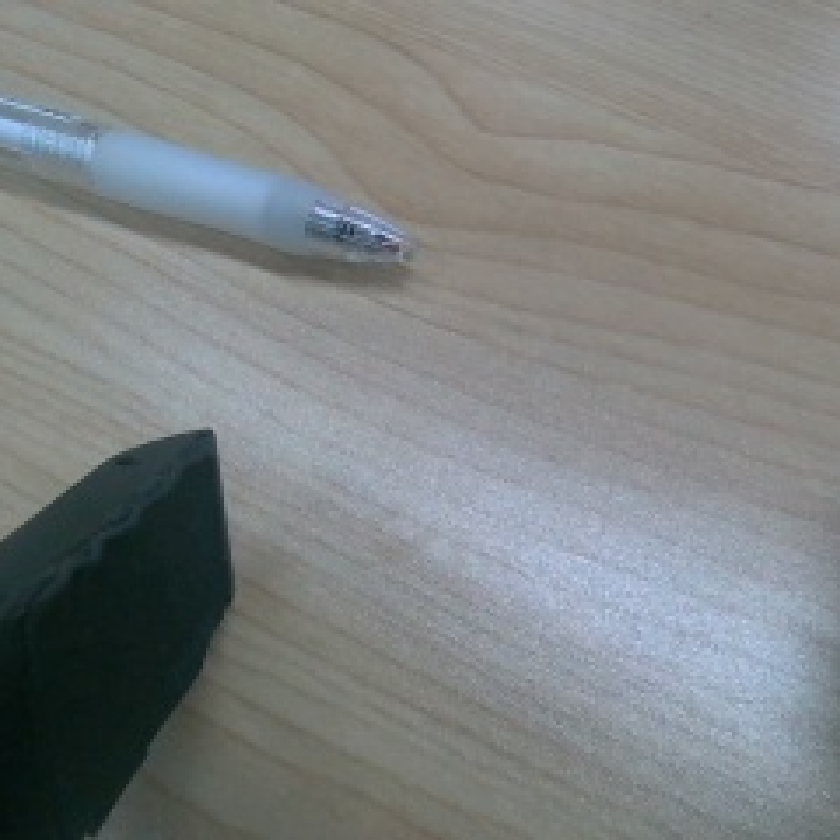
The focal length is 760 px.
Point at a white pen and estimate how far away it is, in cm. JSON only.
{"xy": [124, 166], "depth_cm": 12.2}
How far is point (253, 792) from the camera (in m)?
0.090
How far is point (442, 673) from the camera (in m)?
0.096
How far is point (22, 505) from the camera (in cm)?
10.6
